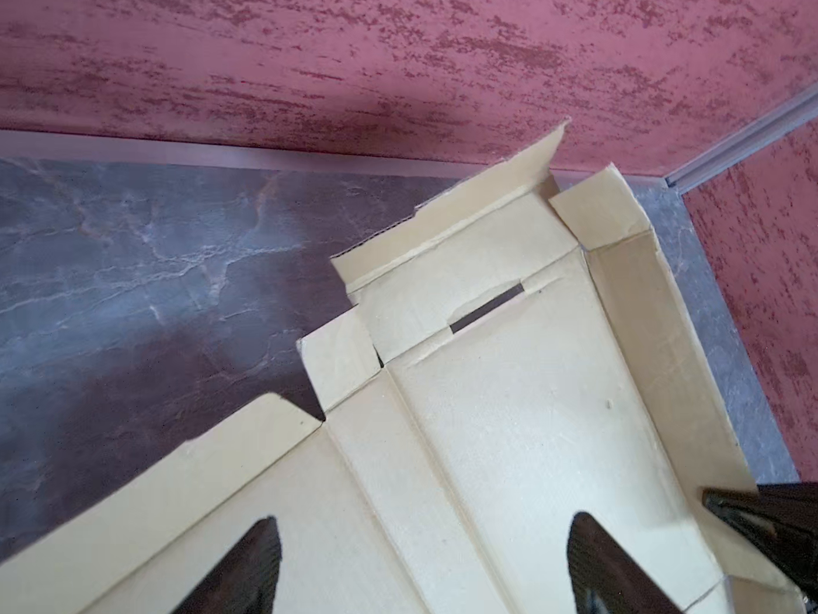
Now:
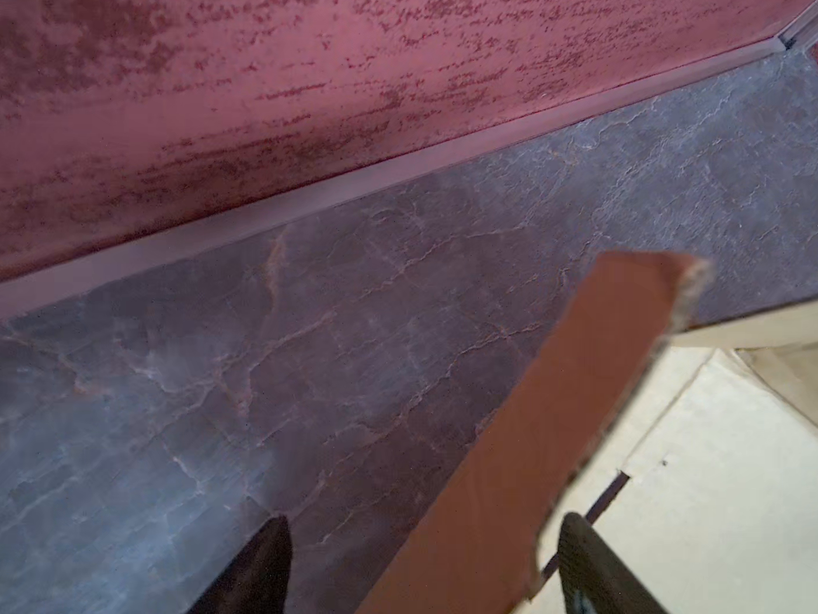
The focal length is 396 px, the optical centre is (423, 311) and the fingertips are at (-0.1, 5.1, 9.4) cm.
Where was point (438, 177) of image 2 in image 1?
[404, 180]
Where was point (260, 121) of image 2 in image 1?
[288, 87]
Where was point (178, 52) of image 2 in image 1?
[256, 17]
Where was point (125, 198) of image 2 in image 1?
[164, 103]
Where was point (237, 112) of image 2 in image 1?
[275, 73]
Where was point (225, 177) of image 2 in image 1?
[244, 118]
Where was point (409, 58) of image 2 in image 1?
[404, 85]
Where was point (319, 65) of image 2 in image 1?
[343, 64]
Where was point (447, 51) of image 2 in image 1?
[432, 91]
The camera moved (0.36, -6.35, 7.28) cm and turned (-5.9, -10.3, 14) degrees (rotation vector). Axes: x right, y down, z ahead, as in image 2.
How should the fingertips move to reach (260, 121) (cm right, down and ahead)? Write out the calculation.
Same point in image 1: (288, 87)
Lens distortion: small, but non-square pixels can throw off triangulation
Depth ≈ 21.4 cm
Right of the camera ≈ -8.9 cm
Down from the camera ≈ -9.6 cm
Offset = (right, down, depth) - fingertips = (-8.9, -9.6, 21.4) - (-0.1, 5.1, 9.4) = (-8.8, -14.7, 12.0) cm
Between the fingers? no
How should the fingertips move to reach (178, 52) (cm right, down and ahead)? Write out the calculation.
Same point in image 1: (256, 17)
Lens distortion: small, but non-square pixels can throw off triangulation
Depth ≈ 16.1 cm
Right of the camera ≈ -10.0 cm
Down from the camera ≈ -9.9 cm
Offset = (right, down, depth) - fingertips = (-10.0, -9.9, 16.1) - (-0.1, 5.1, 9.4) = (-9.9, -15.0, 6.7) cm
Between the fingers? no
